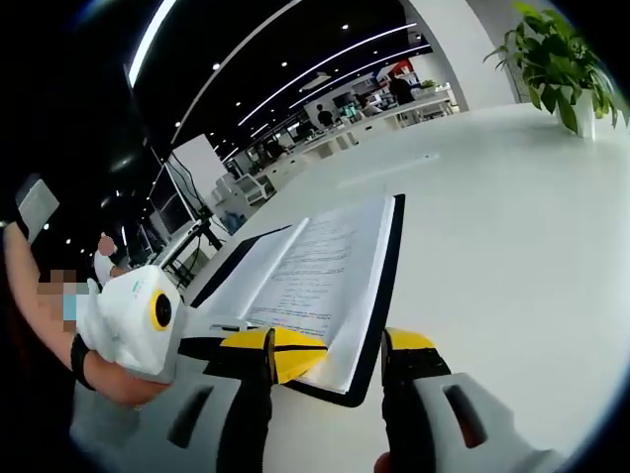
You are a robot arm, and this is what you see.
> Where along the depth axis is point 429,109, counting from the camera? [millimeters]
Approximately 2916 millimeters
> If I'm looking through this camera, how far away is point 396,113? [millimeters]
Approximately 1946 millimeters
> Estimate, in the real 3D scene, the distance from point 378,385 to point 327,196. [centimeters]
Approximately 46.0 centimeters
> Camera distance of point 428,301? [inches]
Approximately 6.1 inches
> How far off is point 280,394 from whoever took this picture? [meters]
Approximately 0.149 meters
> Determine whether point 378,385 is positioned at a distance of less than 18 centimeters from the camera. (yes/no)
Yes
